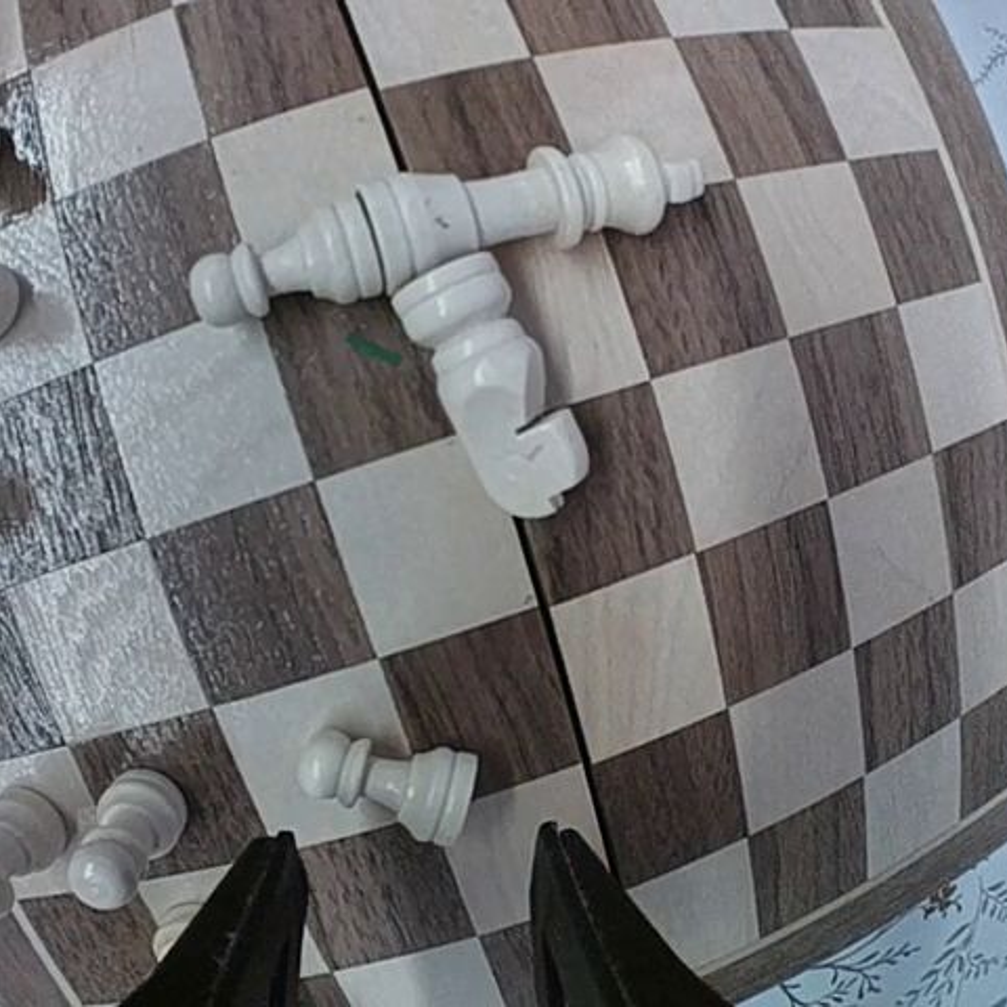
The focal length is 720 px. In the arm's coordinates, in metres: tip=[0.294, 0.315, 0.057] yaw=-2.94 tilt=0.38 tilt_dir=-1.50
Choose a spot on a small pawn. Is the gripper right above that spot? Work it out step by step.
Small pawn: pixel (426, 787)
Where the gripper would land: (409, 828)
Gap right in the image ≈ 0.003 m
Gap up in the image ≈ 0.008 m
Image right, in the arm's axes = (cos(yaw), sin(yaw)) = (cos(-2.94), sin(-2.94)) = (-0.980, -0.200)
Image up, in the arm's axes = (-sin(yaw), cos(yaw)) = (0.200, -0.980)
Move = gap right × image right + gap up × image up = 0.003 × (-0.980, -0.200) + 0.008 × (0.200, -0.980) = (-0.001, -0.008) m
Target = tip + move = (0.294, 0.315) + (-0.001, -0.008) = (0.293, 0.307) m
Distance to move = √((-0.001)² + (-0.008)²) = 0.008 m
Lined up (within 0.02 m)? 0.008 < 0.02, so yes
